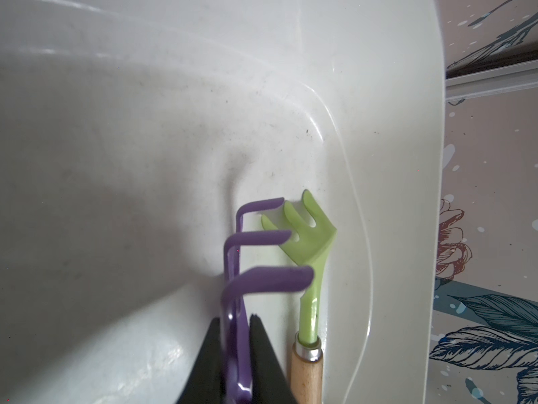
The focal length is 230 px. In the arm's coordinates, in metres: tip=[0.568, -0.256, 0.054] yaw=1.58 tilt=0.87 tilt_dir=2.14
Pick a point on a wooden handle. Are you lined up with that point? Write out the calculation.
Wooden handle: at (305, 371)
Going straight down, the gripper lands at: (199, 302)
Error right in the picture ≈ 0.079 m
Error up in the picture ≈ -0.070 m
Picture right, in the arm's axes = (cos(yaw), sin(yaw)) = (cos(1.58), sin(1.58)) = (-0.009, 1.000)
Picture up, in the arm's axes = (-sin(yaw), cos(yaw)) = (-1.000, -0.009)
Move = error right * picture right + error up * picture up = 0.079 * (-0.009, 1.000) + (-0.070) * (-1.000, -0.009) = (0.069, 0.080) m
Goal = tip + move = (0.568, -0.256) + (0.069, 0.080) = (0.637, -0.176) m
Length of the move = sqrt(0.069^2 + 0.080^2) = 0.106 m
Lined up (within 0.02 m)? 0.106 >= 0.02, so no
